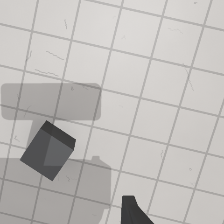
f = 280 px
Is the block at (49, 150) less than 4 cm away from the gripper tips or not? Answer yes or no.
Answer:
no
